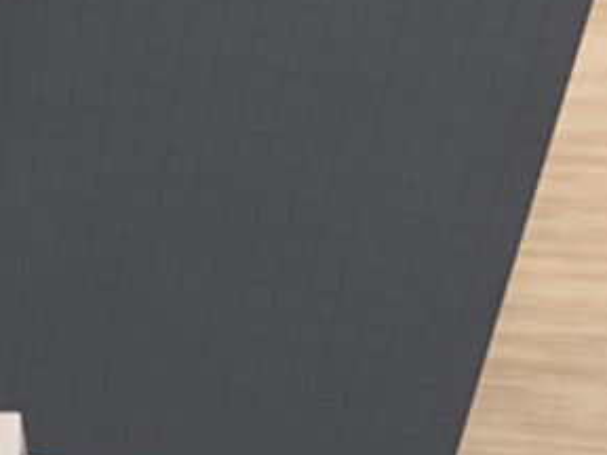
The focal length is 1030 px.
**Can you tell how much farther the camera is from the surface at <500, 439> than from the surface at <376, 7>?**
76 mm

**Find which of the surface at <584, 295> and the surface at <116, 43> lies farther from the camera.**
the surface at <584, 295>

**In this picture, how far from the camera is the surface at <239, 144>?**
327 mm

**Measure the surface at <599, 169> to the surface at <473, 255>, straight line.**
48 mm

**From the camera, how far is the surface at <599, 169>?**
342 mm

